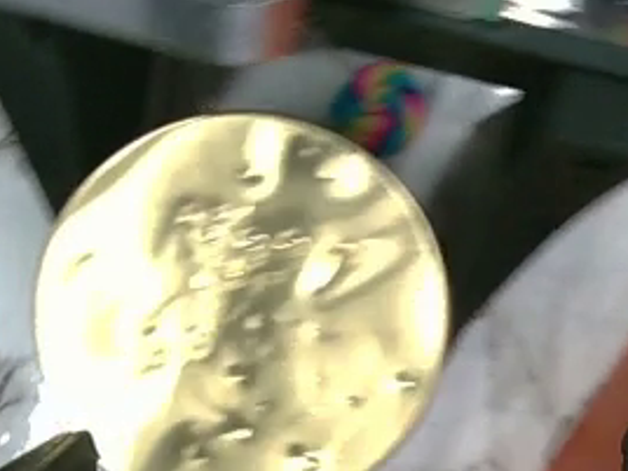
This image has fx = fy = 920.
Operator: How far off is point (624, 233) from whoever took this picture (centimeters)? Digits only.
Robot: 25.0
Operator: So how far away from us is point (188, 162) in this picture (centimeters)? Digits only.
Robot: 18.9
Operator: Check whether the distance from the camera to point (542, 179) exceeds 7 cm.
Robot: yes
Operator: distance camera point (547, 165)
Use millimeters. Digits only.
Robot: 156
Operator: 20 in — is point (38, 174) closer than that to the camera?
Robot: yes
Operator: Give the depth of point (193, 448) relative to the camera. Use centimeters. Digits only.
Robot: 18.3
